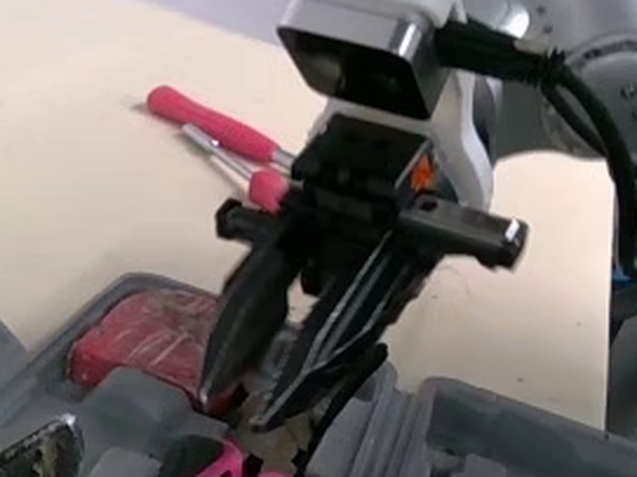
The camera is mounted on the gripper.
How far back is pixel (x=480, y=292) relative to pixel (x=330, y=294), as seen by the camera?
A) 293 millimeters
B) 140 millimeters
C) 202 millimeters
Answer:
C) 202 millimeters
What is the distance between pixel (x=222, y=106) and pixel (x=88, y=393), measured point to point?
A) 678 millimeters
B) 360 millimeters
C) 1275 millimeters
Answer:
B) 360 millimeters
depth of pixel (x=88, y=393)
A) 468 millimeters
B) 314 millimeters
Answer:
B) 314 millimeters
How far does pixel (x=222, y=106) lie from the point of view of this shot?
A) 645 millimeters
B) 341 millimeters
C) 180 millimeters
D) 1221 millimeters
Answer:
A) 645 millimeters
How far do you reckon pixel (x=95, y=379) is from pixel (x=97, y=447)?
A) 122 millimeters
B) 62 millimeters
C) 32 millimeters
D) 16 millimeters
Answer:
C) 32 millimeters
